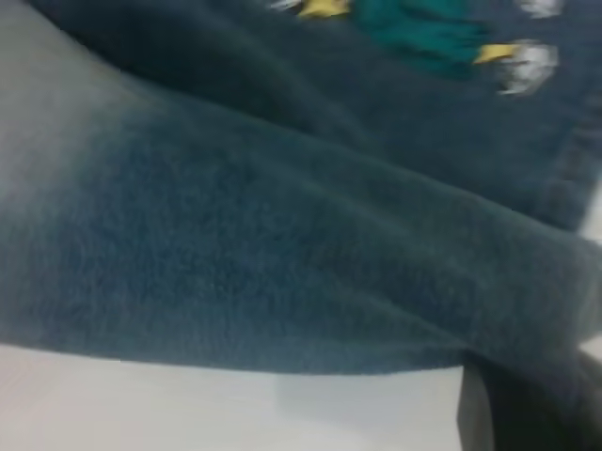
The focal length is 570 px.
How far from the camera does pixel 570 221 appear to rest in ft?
0.802

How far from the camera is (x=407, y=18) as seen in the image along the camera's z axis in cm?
25.2

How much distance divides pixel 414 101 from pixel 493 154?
4.1 cm

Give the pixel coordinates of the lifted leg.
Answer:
[283, 255]

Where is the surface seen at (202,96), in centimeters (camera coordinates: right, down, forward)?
(-4.1, -5.9, 24.9)

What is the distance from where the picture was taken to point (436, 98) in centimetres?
25.1

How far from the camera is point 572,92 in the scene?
250 mm

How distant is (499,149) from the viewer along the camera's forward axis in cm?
24.9

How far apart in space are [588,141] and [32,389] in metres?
0.261

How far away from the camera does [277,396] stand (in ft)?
0.813

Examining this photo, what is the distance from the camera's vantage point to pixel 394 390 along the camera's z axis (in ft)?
0.813

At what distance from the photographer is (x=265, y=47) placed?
0.250 m

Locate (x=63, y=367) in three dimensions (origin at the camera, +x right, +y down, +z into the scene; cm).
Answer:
(-10.0, 5.9, 24.9)

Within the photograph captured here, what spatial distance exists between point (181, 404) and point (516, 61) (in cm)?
20.8

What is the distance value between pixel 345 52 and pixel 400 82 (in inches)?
1.07
